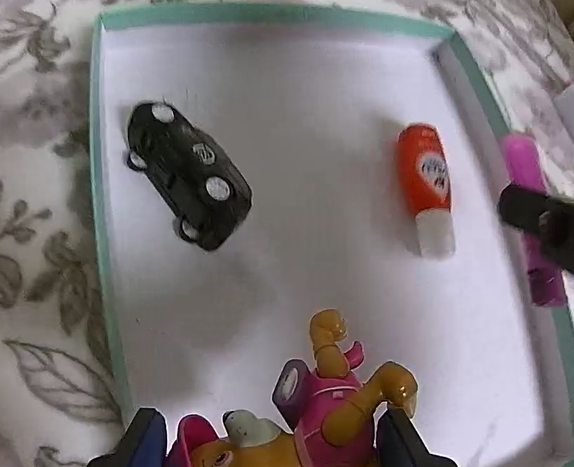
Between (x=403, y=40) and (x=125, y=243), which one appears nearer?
(x=125, y=243)

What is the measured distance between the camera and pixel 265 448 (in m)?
0.101

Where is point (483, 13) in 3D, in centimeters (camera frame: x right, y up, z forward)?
(18.3, 21.4, 34.0)

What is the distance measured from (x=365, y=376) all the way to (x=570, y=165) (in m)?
0.259

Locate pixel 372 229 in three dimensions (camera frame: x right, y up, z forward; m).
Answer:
(0.043, 0.002, 0.217)

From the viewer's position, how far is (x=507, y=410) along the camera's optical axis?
204mm

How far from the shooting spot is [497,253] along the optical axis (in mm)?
238

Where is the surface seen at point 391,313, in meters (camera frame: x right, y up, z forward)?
(0.052, -0.038, 0.204)

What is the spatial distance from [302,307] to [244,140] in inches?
3.53

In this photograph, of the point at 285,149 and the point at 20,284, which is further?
the point at 285,149

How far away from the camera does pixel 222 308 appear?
0.604 feet

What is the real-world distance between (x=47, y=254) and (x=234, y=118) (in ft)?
0.377

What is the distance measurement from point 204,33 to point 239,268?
14.0 cm

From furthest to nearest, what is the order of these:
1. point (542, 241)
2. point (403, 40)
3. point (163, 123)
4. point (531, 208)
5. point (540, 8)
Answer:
point (540, 8)
point (403, 40)
point (163, 123)
point (531, 208)
point (542, 241)

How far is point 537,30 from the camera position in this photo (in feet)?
1.223

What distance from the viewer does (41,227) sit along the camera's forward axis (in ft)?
0.586

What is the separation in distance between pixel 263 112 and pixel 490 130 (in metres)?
0.144

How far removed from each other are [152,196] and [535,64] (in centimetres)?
35.8

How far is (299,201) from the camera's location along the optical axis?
0.697 ft

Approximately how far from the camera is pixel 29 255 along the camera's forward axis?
0.566ft

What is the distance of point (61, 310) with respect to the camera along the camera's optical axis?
168 millimetres

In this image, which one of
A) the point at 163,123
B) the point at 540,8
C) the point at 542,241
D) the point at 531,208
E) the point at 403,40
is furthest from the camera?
the point at 540,8

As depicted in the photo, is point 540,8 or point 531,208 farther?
point 540,8
